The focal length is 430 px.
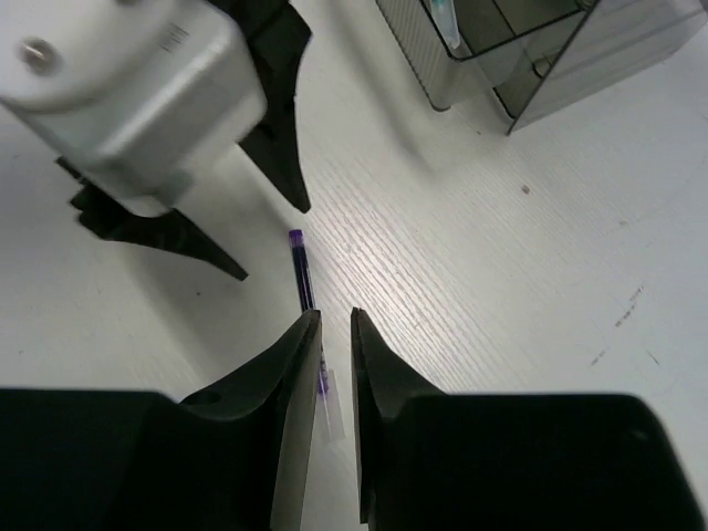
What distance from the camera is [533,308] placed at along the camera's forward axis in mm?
297

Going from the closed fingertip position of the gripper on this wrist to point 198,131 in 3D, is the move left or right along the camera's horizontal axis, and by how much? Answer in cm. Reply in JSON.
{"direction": "left", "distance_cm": 2.6}

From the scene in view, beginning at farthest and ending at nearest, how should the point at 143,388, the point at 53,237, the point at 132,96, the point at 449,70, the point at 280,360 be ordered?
the point at 53,237 → the point at 143,388 → the point at 449,70 → the point at 280,360 → the point at 132,96

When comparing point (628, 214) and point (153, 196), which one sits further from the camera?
point (628, 214)

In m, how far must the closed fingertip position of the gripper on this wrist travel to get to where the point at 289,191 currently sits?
0.110

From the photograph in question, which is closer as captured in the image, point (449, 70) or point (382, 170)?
point (449, 70)

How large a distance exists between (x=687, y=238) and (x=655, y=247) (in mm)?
26

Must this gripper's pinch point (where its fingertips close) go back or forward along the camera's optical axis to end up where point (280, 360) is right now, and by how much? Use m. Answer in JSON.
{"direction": "back", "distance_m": 0.051}

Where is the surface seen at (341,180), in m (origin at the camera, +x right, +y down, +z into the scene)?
(-0.010, -0.066, 0.315)

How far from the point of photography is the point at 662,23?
0.271m

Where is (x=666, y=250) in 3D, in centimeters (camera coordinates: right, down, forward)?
(22.4, -1.6, 30.8)

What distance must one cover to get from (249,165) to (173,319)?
4.79 inches

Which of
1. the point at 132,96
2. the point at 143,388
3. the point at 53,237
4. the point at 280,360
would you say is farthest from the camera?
the point at 53,237

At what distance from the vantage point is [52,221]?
306 mm

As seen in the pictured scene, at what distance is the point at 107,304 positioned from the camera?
0.964 ft

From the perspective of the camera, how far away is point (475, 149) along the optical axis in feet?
1.056

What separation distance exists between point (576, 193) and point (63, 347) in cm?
37.6

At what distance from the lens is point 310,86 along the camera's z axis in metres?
0.332

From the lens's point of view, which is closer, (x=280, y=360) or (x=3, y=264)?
(x=280, y=360)

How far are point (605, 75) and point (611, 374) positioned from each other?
21.1 cm

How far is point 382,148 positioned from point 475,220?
0.283 feet

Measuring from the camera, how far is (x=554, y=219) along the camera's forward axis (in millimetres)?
311

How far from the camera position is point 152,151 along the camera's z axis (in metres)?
0.082

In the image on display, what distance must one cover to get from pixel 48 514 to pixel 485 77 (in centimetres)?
27.1

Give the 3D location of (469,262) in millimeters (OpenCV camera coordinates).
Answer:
(81, -7, 303)

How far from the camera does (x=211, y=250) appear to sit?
0.677ft

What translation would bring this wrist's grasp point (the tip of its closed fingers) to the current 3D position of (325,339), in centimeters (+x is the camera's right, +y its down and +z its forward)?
(-1.3, 2.8, 14.1)
